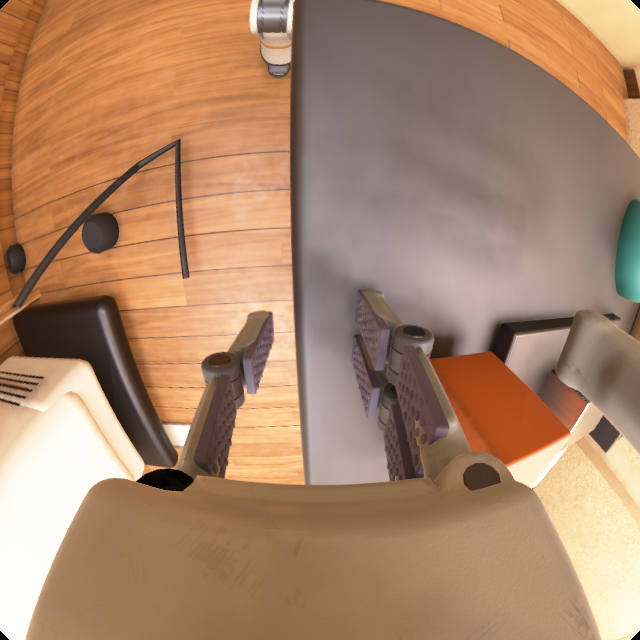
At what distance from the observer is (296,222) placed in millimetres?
122

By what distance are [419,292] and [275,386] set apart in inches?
41.57

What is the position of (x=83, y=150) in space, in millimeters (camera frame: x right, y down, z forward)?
(-904, -648, 592)

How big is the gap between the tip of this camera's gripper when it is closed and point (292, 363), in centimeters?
97.2

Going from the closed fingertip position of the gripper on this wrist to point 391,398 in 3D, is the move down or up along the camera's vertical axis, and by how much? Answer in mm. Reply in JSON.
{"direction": "down", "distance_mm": 19}

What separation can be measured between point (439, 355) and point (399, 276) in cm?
6.4

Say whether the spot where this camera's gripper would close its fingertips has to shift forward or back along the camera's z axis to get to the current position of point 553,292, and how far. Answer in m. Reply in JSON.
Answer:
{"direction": "forward", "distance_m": 0.025}

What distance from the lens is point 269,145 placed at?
0.726 m

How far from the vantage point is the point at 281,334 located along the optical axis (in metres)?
1.020

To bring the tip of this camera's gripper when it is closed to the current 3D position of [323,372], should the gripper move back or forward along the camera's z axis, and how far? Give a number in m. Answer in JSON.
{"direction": "forward", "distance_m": 0.028}

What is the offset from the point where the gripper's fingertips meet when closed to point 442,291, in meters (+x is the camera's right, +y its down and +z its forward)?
(0.074, -0.028, 0.014)

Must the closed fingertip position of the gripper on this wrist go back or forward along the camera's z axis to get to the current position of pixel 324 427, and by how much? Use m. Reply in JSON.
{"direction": "forward", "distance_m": 0.049}

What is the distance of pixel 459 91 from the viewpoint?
0.307 ft

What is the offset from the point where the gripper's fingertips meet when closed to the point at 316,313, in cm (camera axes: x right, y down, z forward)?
(0.1, -1.5, 1.1)

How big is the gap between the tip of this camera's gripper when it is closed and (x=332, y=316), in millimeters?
21

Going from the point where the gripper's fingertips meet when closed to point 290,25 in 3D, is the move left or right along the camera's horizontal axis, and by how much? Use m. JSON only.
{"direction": "left", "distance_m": 0.054}

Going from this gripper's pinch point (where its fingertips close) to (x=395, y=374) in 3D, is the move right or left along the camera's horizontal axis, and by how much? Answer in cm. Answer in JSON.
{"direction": "right", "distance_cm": 3.0}

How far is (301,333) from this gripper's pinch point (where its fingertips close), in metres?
0.018

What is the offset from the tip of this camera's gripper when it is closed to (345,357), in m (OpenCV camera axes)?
(0.018, 0.011, 0.025)

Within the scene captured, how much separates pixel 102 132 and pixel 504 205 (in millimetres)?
1198
